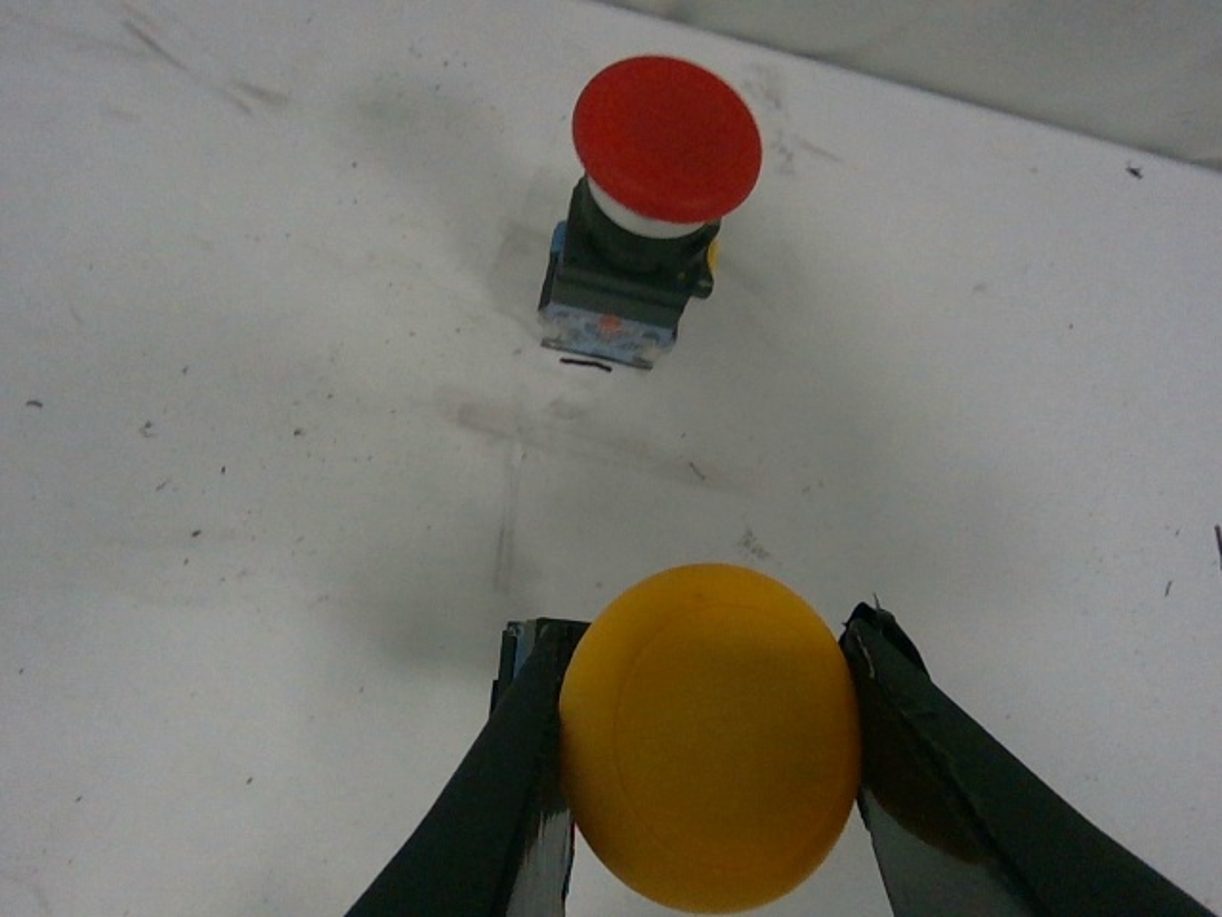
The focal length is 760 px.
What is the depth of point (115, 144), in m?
0.21
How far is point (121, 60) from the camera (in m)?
0.21
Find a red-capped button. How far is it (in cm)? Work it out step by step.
Position in the image: (663, 134)
Opposite edges: (580, 96), (752, 182)
Apparent span = √((752 - 580)² + (182 - 96)²) = 192 px
Physical span ≈ 3.8 cm
Distance = focal length × physical span / apparent span = 760 × 3.8 / 192 = 15.0 cm
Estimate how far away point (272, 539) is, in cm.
18.4
